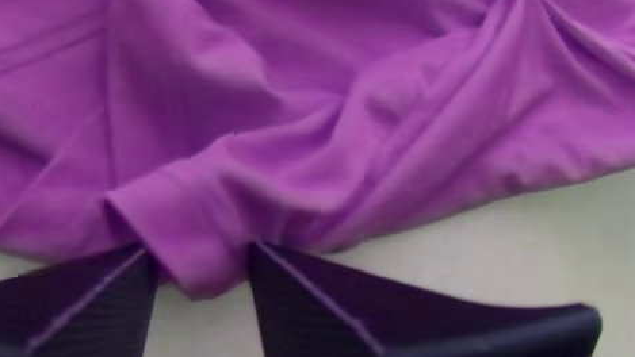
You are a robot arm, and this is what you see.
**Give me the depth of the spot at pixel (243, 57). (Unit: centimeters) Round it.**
Its depth is about 13 centimeters.

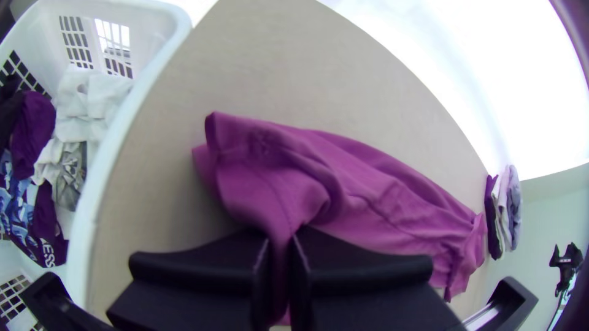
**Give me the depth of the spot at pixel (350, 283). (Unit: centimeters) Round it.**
Its depth is about 4 centimeters.

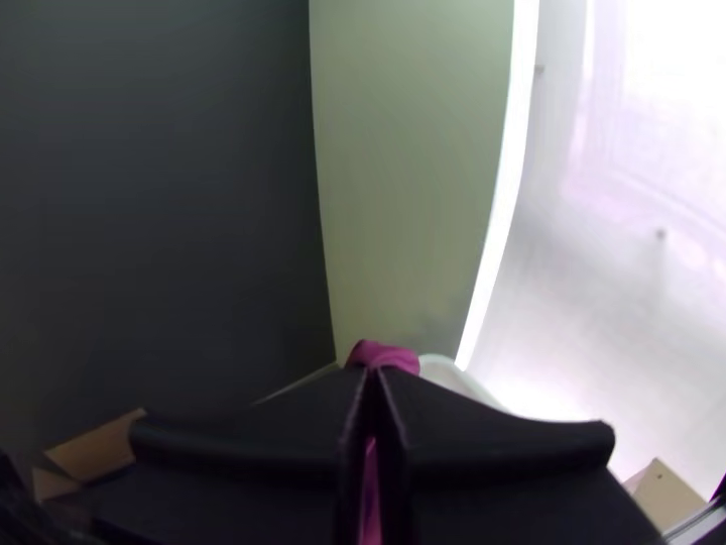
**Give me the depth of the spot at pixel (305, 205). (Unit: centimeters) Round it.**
Its depth is about 94 centimeters.

